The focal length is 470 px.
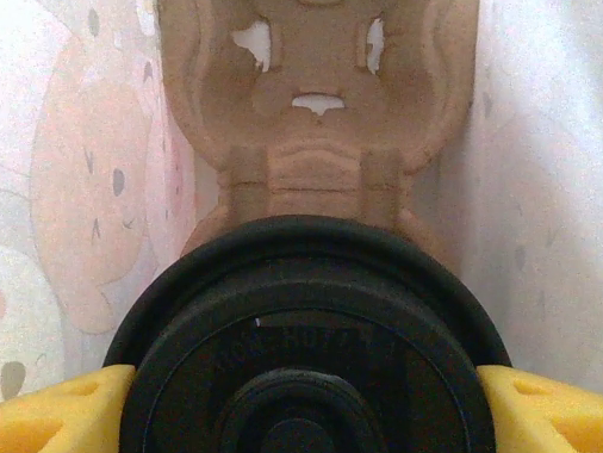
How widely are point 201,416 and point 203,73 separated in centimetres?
12.2

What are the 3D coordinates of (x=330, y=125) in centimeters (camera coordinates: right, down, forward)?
(1.1, -3.9, 18.1)

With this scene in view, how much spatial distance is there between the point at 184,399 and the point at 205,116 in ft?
0.374

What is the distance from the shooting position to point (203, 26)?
0.529 feet

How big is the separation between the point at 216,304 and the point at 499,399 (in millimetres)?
50

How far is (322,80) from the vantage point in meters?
0.193

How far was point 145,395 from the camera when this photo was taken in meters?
0.077

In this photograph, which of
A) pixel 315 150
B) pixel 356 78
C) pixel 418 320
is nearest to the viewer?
pixel 418 320

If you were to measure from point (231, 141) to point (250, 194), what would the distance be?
2.1cm

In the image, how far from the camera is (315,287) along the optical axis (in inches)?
2.91

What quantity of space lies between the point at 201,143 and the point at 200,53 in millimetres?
32

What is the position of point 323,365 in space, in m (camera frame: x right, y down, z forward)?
(0.004, 0.023, 0.077)

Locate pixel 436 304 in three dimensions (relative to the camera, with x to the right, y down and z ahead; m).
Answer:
(0.026, 0.015, 0.089)

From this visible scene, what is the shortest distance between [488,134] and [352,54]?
0.222 ft

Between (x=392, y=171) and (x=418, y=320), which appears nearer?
(x=418, y=320)

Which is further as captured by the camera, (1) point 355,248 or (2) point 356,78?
(2) point 356,78

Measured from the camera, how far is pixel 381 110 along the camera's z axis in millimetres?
186

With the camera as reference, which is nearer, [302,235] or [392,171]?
[302,235]

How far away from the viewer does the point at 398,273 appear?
87mm

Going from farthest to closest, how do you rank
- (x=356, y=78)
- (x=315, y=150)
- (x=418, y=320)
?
1. (x=356, y=78)
2. (x=315, y=150)
3. (x=418, y=320)

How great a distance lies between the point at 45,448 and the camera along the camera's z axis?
64 millimetres

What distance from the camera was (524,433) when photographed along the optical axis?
72mm

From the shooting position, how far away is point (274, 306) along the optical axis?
7.4 cm
